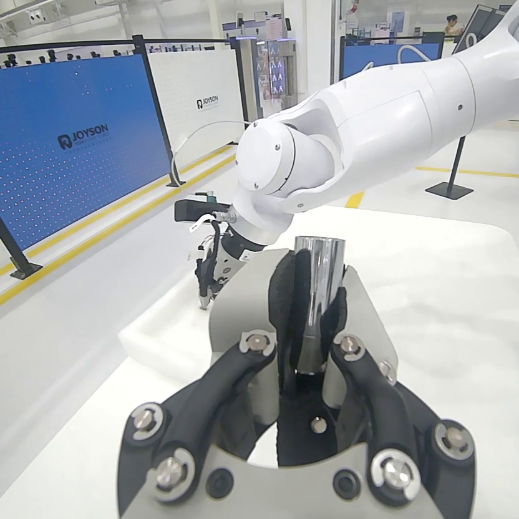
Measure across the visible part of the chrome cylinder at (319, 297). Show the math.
Physical span ≈ 5.1 cm
Edge pixels: (319, 237), (319, 372)
Apparent span = 372 − 237 = 135 px
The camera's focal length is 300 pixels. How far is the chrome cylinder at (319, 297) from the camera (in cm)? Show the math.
Depth = focal length × physical span / apparent span = 300 × 5.1 / 135 = 11.3 cm
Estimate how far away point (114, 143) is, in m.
2.200
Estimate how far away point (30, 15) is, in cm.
456.6
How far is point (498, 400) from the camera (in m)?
0.362
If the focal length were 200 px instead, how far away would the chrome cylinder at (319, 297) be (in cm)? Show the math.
Depth = focal length × physical span / apparent span = 200 × 5.1 / 135 = 7.6 cm
